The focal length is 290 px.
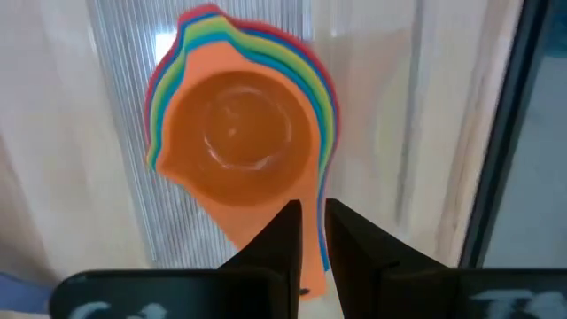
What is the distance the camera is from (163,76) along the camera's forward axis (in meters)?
0.11

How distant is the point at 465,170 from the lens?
7.95 inches

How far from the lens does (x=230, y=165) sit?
0.14m

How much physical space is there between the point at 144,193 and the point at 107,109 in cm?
6.0

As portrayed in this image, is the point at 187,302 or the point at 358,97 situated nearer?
the point at 187,302

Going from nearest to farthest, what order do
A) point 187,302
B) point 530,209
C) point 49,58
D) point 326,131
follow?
point 187,302
point 326,131
point 49,58
point 530,209

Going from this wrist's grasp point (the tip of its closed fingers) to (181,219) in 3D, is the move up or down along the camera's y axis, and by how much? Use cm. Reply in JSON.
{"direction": "down", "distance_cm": 2.2}

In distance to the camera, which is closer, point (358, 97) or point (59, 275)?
point (358, 97)

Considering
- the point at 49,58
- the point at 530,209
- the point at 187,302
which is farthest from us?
the point at 530,209

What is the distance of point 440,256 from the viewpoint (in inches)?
8.97

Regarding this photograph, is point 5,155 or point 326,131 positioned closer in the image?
point 326,131

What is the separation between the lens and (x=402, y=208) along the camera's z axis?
211 millimetres

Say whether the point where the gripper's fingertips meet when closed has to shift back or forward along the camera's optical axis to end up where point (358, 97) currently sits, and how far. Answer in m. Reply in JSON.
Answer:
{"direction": "forward", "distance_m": 0.071}

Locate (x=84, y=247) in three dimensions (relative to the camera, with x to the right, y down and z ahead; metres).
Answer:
(-0.149, 0.063, 0.210)

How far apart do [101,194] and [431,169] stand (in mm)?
231

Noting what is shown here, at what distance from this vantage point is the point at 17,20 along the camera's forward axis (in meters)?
0.16

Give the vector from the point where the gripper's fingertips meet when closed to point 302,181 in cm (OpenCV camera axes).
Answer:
(-0.3, -1.1, 1.0)

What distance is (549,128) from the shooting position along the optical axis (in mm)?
191

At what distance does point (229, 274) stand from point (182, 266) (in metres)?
0.21

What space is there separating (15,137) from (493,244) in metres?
0.35

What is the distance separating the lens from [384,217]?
8.38 inches

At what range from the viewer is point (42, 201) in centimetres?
19.6

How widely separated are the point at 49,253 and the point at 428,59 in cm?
29.6

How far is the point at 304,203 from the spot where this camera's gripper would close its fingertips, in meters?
0.01

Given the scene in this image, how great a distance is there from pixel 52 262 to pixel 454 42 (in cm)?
31.8

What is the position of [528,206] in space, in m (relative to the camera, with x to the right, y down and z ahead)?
(0.182, 0.033, 0.213)

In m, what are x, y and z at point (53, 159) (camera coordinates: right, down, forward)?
(-0.152, -0.002, 0.186)
